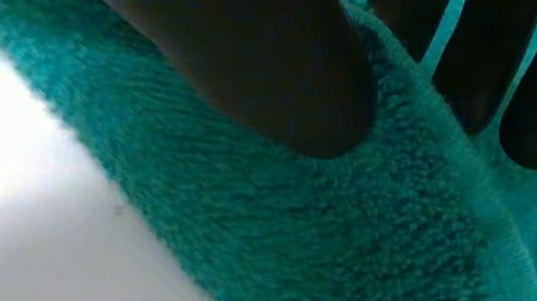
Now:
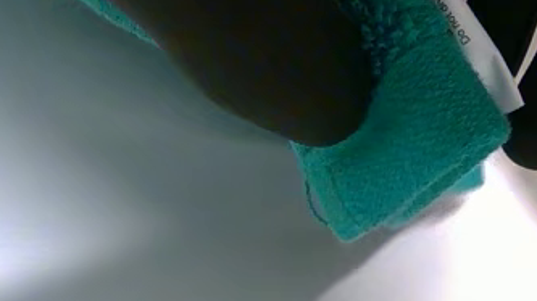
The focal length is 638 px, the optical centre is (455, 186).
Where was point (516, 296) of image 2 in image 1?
out of view
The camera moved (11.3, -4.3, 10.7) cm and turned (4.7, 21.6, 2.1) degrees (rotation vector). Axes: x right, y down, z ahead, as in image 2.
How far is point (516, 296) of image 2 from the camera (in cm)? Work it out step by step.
In image 1: out of view, so can't triangulate
Depth ≈ 43.3 cm
